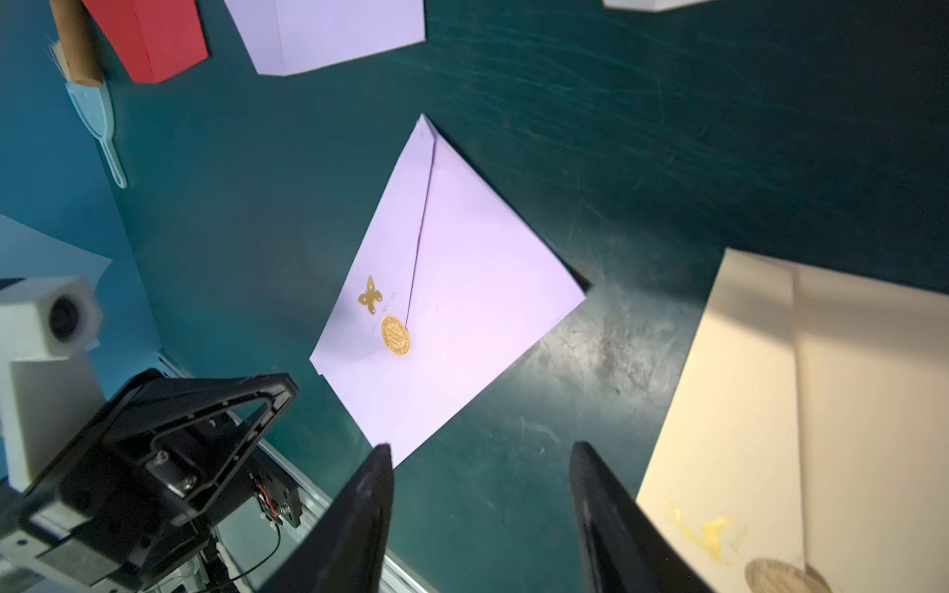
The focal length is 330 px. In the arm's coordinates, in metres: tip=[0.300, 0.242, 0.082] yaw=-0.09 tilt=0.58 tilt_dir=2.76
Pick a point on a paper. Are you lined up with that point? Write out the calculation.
Paper: pixel (298, 35)
Spot straight below the gripper: (558, 355)
Gap right in the picture ≈ -0.157 m
Gap up in the picture ≈ 0.139 m
Picture right, in the arm's axes = (cos(yaw), sin(yaw)) = (cos(-0.09), sin(-0.09)) = (0.996, -0.090)
Picture up, in the arm's axes = (-sin(yaw), cos(yaw)) = (0.090, 0.996)
Move = gap right × picture right + gap up × picture up = -0.157 × (0.996, -0.090) + 0.139 × (0.090, 0.996) = (-0.144, 0.153) m
Goal = tip + move = (0.300, 0.242) + (-0.144, 0.153) = (0.156, 0.395) m
Length of the move = √((-0.144)² + 0.153²) = 0.210 m
Lined up (within 0.02 m)? 0.210 ≥ 0.02, so no
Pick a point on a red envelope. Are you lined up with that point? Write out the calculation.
Red envelope: pixel (153, 29)
Spot straight below the gripper: (558, 355)
Gap right in the picture ≈ -0.355 m
Gap up in the picture ≈ 0.174 m
Picture right, in the arm's axes = (cos(yaw), sin(yaw)) = (cos(-0.09), sin(-0.09)) = (0.996, -0.090)
Picture up, in the arm's axes = (-sin(yaw), cos(yaw)) = (0.090, 0.996)
Move = gap right × picture right + gap up × picture up = -0.355 × (0.996, -0.090) + 0.174 × (0.090, 0.996) = (-0.338, 0.205) m
Goal = tip + move = (0.300, 0.242) + (-0.338, 0.205) = (-0.038, 0.447) m
Length of the move = √((-0.338)² + 0.205²) = 0.395 m
Lined up (within 0.02 m)? 0.395 ≥ 0.02, so no
